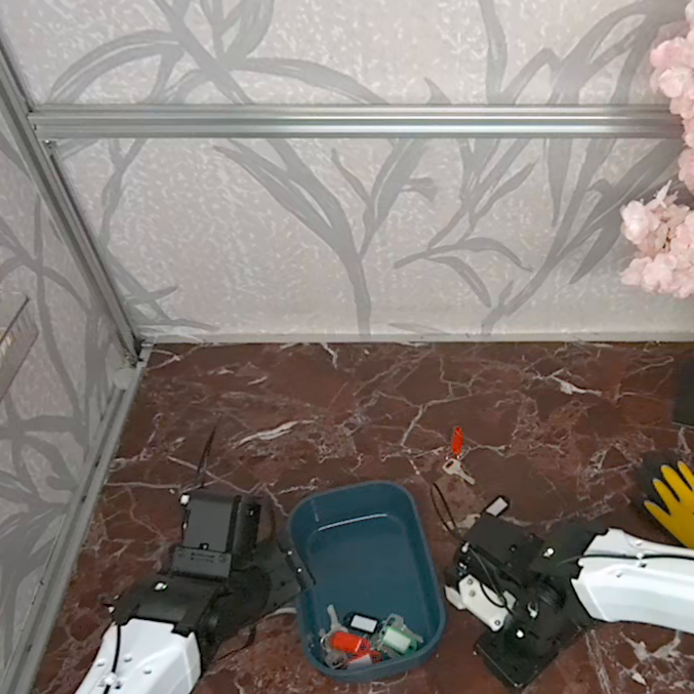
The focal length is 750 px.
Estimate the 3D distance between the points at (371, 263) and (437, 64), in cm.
32.8
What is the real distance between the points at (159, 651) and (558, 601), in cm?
31.6
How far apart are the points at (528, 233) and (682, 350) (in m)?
0.324
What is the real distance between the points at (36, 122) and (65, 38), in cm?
11.5
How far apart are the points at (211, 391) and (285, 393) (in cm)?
11.5
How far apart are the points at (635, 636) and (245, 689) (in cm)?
46.6
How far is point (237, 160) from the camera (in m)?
1.024
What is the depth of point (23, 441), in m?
0.991
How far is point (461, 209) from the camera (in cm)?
109.4
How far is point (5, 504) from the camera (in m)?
0.951
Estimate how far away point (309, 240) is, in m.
1.128
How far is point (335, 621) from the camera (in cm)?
92.0
